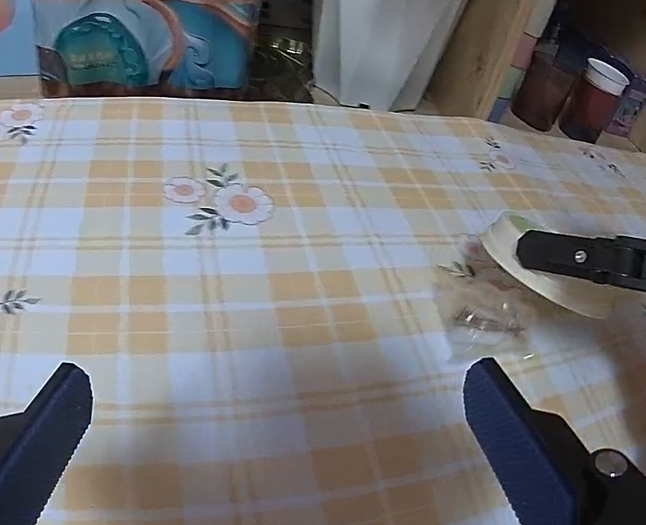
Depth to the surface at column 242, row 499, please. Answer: roughly 177 mm
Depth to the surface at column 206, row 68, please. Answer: roughly 377 mm
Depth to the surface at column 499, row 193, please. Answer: roughly 387 mm
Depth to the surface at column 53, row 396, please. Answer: roughly 89 mm
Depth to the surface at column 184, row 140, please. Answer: roughly 332 mm
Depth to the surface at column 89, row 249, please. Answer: roughly 243 mm
